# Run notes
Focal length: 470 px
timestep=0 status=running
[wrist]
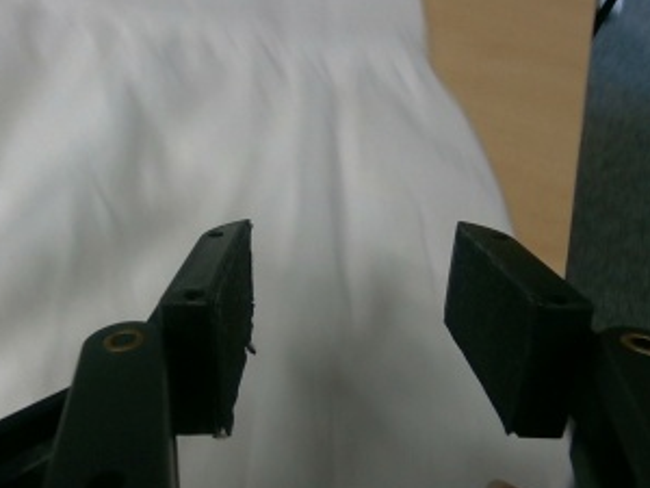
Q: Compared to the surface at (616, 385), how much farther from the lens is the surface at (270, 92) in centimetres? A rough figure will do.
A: about 14 cm
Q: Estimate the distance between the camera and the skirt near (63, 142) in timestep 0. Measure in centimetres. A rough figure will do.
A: about 18 cm
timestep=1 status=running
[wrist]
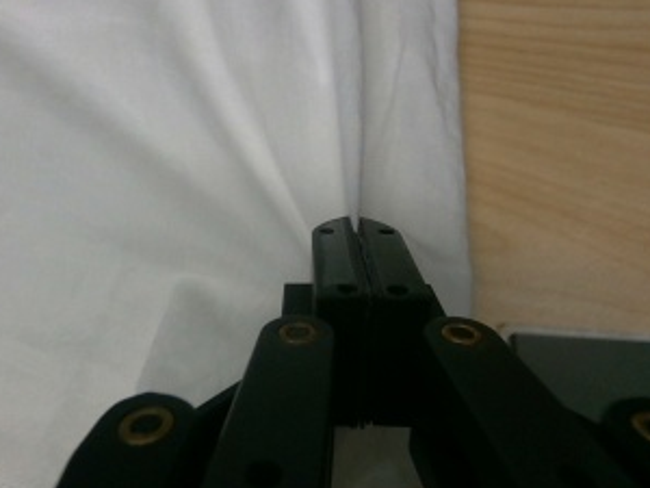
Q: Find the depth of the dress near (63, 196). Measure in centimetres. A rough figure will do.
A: about 16 cm
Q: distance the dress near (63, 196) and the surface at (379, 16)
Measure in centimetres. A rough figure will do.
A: about 13 cm
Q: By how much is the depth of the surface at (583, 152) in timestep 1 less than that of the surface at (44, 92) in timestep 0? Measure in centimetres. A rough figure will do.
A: 5 cm
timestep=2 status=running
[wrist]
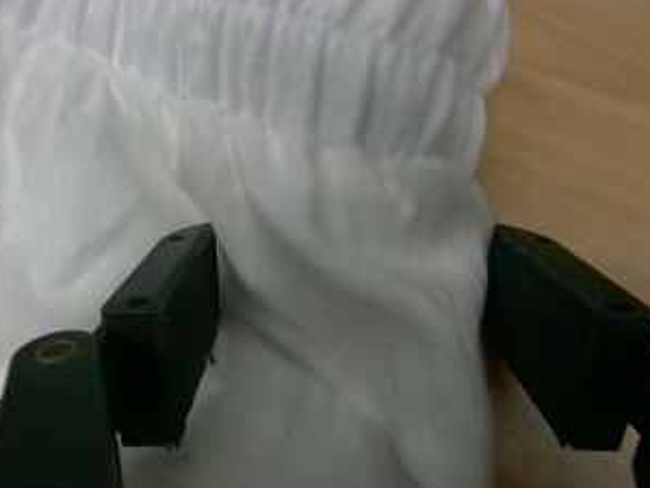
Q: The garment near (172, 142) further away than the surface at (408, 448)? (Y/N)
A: Y
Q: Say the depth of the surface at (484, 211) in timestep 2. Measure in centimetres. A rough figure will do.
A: about 10 cm
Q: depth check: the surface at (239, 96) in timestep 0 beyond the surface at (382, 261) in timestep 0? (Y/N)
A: Y
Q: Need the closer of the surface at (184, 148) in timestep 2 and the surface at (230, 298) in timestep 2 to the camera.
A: the surface at (230, 298) in timestep 2
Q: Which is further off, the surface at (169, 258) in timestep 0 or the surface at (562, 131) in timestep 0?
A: the surface at (562, 131) in timestep 0
